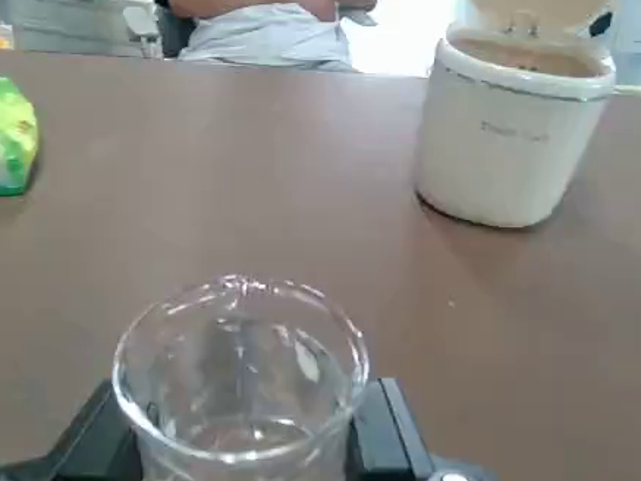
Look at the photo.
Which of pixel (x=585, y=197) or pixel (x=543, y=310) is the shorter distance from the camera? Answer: I'd say pixel (x=543, y=310).
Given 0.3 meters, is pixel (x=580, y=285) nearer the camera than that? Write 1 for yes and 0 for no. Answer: 0
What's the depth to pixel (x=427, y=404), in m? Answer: It's about 0.330 meters away.
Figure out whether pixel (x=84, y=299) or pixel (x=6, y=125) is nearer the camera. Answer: It's pixel (x=84, y=299).
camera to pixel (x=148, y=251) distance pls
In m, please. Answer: I'd estimate 0.406 meters.
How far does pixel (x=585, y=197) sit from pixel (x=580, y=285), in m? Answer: My estimate is 0.137 meters.
